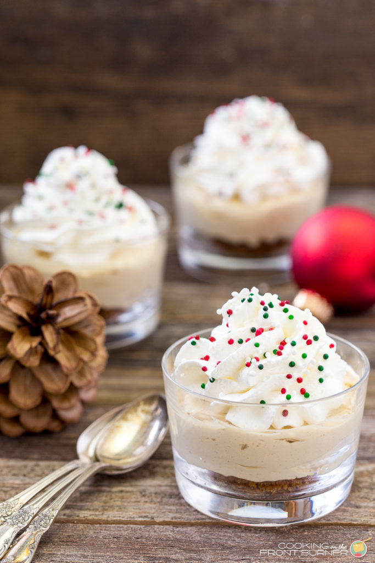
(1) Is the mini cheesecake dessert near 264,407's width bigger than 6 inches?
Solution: no
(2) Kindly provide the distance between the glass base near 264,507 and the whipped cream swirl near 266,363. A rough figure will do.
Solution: I'd say 2 inches.
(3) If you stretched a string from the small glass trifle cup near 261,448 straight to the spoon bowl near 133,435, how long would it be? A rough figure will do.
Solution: 3 inches
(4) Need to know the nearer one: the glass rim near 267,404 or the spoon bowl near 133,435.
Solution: Going with the glass rim.
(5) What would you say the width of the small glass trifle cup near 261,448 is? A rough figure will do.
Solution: 3 inches, roughly.
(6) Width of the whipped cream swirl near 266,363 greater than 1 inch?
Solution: yes
